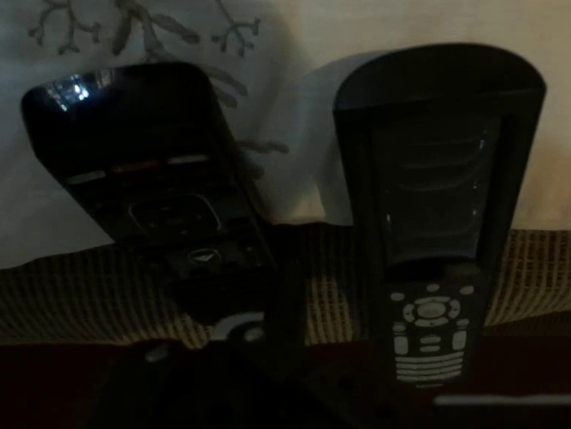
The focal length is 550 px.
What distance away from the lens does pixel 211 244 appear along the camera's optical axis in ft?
0.686

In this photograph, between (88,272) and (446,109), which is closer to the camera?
(446,109)

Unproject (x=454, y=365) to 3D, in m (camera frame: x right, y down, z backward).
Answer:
(0.091, 0.081, -0.285)

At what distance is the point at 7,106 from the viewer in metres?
0.187

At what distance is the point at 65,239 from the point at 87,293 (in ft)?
0.241

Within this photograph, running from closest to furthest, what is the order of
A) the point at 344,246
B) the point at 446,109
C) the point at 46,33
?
the point at 446,109 < the point at 46,33 < the point at 344,246

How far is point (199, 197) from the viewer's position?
0.602ft

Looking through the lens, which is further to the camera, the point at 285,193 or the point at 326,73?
the point at 285,193

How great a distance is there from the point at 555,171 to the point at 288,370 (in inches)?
5.68

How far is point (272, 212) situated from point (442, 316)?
0.301 ft

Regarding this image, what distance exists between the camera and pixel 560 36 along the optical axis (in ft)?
0.605

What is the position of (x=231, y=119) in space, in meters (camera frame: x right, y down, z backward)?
(-0.018, -0.033, -0.194)

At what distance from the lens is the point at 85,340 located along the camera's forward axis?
31.9 cm

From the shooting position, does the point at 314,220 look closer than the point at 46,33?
No

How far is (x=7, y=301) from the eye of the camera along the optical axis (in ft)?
0.932

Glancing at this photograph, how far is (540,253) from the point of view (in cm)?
25.1

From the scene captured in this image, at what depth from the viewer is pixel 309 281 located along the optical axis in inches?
10.61

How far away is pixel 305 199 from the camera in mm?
213

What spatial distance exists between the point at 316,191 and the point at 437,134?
64 mm

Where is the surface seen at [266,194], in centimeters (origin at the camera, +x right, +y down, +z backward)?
(-0.7, -0.8, -21.2)

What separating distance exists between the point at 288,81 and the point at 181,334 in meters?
0.168

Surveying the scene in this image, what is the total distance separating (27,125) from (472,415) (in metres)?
0.137

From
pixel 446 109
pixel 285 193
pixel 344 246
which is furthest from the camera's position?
pixel 344 246
